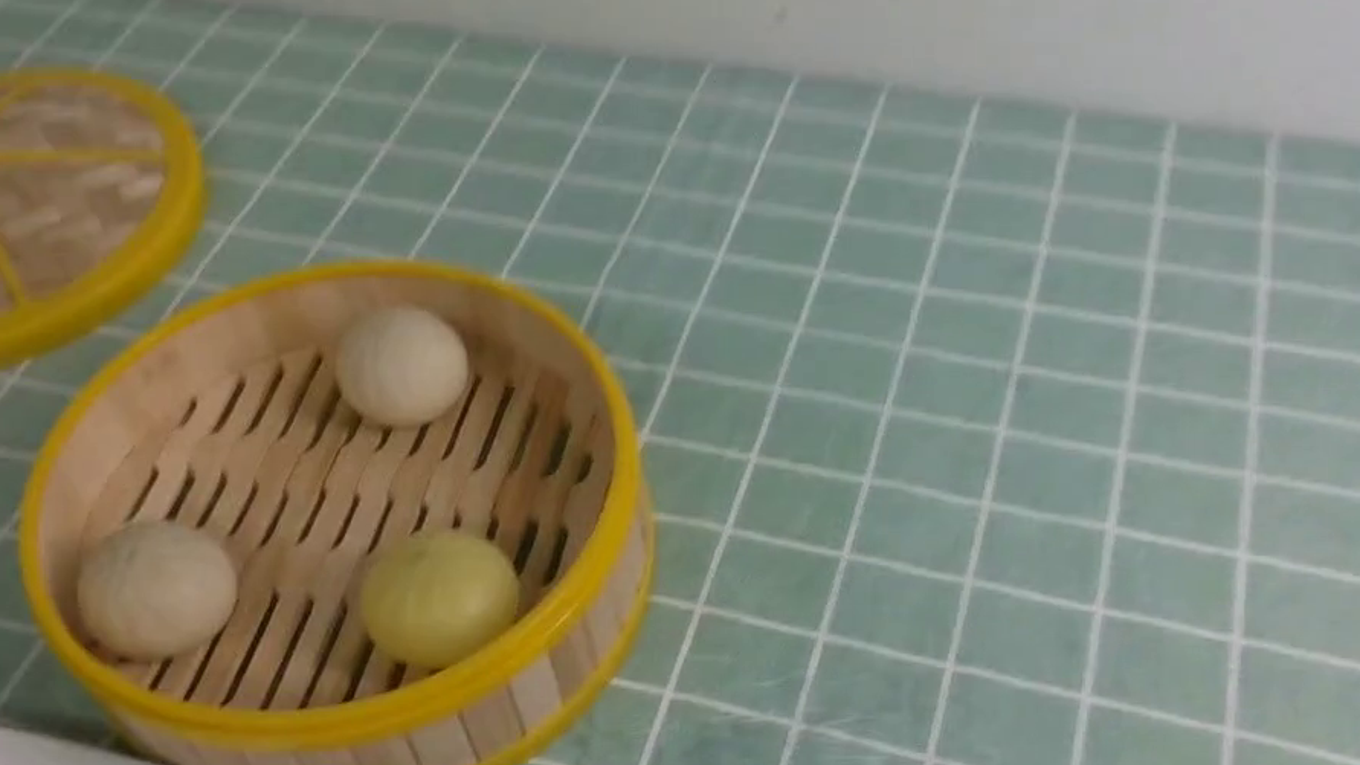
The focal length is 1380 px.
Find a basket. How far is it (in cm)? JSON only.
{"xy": [212, 440], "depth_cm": 57.4}
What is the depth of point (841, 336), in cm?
62.6
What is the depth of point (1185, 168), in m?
0.68
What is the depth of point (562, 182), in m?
0.71
